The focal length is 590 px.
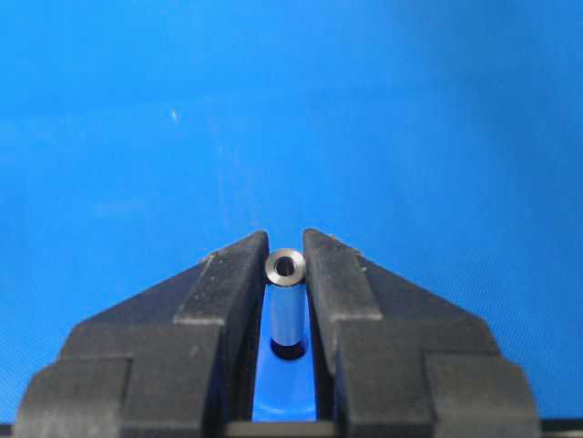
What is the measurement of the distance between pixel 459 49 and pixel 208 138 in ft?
0.53

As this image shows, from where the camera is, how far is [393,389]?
0.257 feet

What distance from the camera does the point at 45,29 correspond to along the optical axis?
0.35 m

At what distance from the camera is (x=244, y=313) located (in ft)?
0.39

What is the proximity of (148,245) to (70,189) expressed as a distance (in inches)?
2.07

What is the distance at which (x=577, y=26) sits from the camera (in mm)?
371

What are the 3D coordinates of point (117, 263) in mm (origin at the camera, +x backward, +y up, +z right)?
(-273, -16, -79)

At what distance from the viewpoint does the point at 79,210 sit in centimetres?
28.7

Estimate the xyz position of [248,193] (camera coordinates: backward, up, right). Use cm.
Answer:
(-29.6, 1.7, -2.0)

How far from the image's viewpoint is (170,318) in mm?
93

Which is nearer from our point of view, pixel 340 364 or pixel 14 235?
pixel 340 364

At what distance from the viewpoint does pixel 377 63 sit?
0.35 meters

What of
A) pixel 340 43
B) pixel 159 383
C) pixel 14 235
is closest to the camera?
pixel 159 383

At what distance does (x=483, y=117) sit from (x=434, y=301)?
25.6cm

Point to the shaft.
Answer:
(288,309)

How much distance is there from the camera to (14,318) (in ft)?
0.84

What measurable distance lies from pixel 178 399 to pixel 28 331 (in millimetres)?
202

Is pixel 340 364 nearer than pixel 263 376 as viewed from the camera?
Yes
